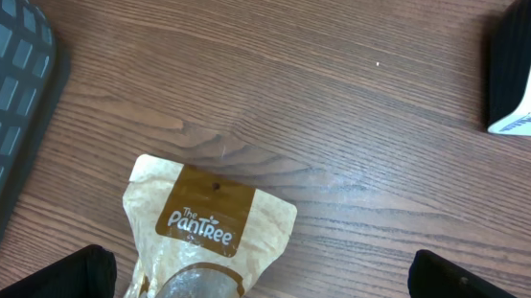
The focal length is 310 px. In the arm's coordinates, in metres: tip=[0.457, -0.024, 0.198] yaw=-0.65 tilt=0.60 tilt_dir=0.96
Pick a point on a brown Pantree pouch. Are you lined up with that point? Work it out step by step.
Brown Pantree pouch: at (212, 225)
Going straight down, the gripper lands at: (262, 222)
Offset right in the picture ≈ -0.041 m
Offset up in the picture ≈ -0.001 m
Picture right, in the arm's axes = (cos(yaw), sin(yaw)) = (cos(-0.65), sin(-0.65)) = (0.796, -0.605)
Picture up, in the arm's axes = (-sin(yaw), cos(yaw)) = (0.605, 0.796)
Move = offset right × picture right + offset up × picture up = -0.041 × (0.796, -0.605) + (-0.001) × (0.605, 0.796) = (-0.033, 0.024) m
Target = tip + move = (0.457, -0.024) + (-0.033, 0.024) = (0.424, 0.000) m
Length of the move = √((-0.033)² + 0.024²) = 0.041 m
Lined up (within 0.02 m)? 0.041 ≥ 0.02, so no
